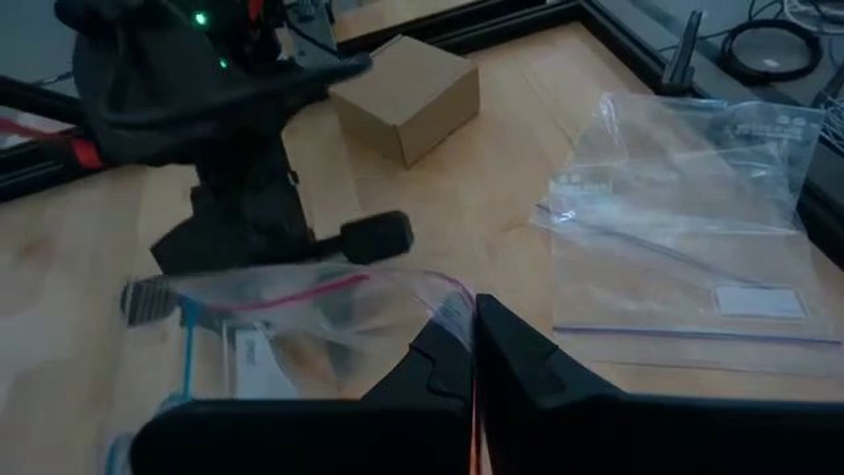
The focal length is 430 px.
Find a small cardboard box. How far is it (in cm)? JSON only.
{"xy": [412, 99], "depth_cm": 37.9}
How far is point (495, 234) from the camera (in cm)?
34.5
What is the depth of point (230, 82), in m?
0.184
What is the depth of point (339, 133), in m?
0.449
